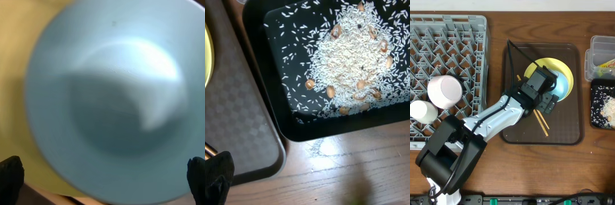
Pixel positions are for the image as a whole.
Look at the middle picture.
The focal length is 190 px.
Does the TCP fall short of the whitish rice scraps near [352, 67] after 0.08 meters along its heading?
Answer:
yes
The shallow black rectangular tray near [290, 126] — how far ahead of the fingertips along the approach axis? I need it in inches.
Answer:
6.4 inches
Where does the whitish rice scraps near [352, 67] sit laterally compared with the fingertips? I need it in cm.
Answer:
4.0 centimeters right
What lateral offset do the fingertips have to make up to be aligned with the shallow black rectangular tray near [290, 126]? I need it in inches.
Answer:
1.9 inches left
